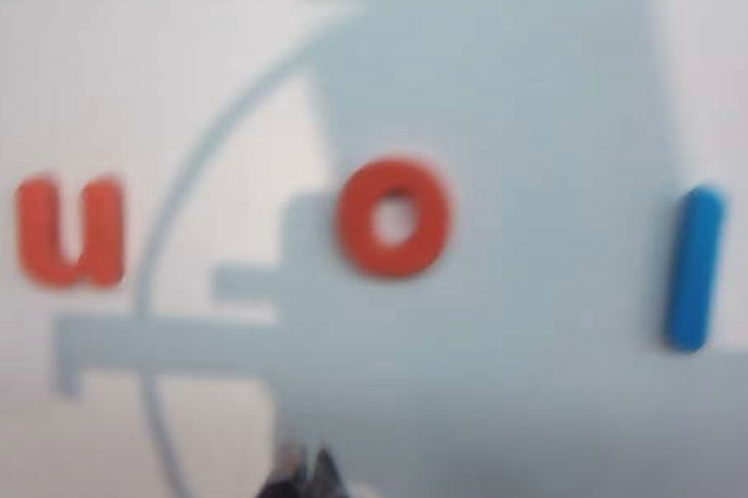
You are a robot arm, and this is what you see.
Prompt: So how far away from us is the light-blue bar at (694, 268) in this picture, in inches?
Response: About 6.0in

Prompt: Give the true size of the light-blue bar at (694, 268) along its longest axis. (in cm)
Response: About 3.4cm

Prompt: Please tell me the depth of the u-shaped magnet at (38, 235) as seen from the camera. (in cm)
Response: About 16.6cm

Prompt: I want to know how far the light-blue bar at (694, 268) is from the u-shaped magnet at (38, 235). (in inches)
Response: About 5.5in

